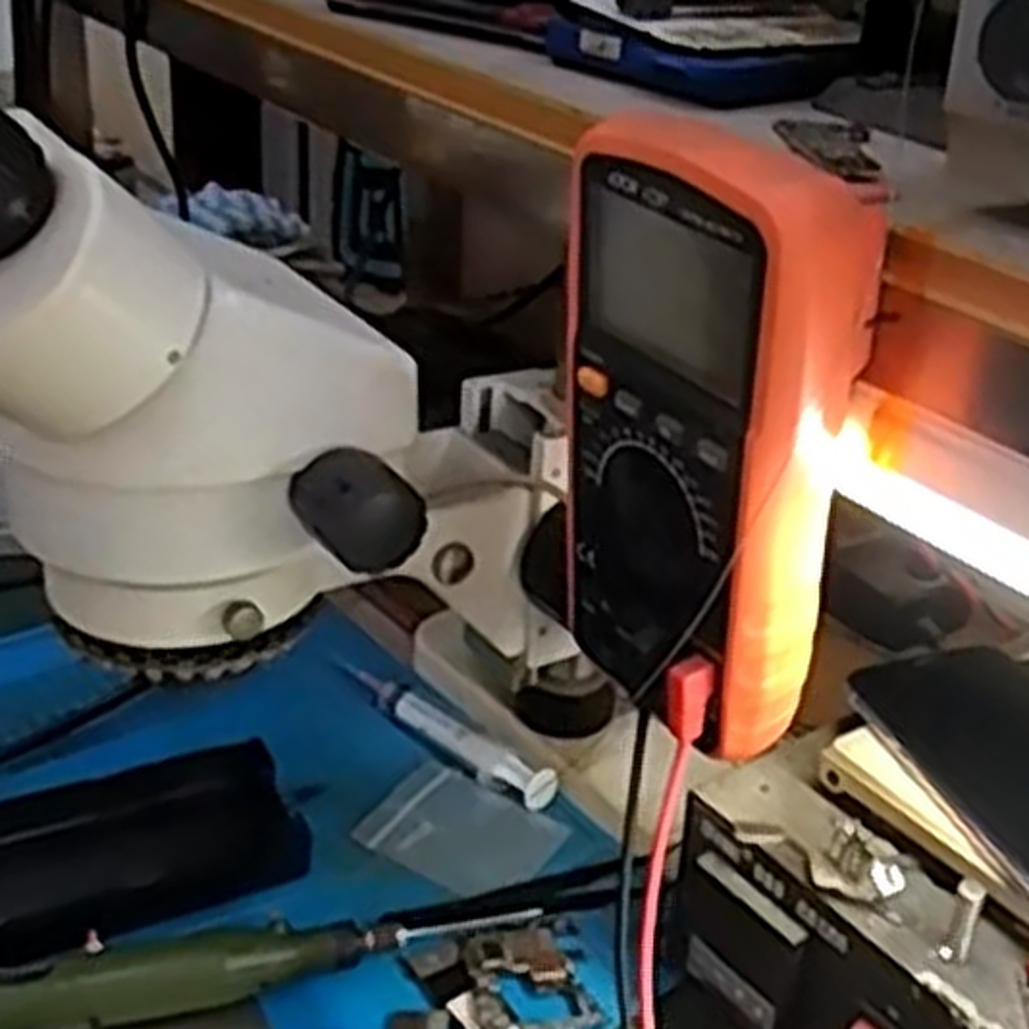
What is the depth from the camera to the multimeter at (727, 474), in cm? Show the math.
Opposite edges: (780, 152), (706, 756)
Real size across the view ~ 17.7 cm
Apparent size = sqrt((780 - 706)**2 + (756 - 152)**2) = 609 px
Focal length ~ 1400 px
Distance = focal length * real size / apparent size = 1400 * 17.7 / 609 = 40.7 cm
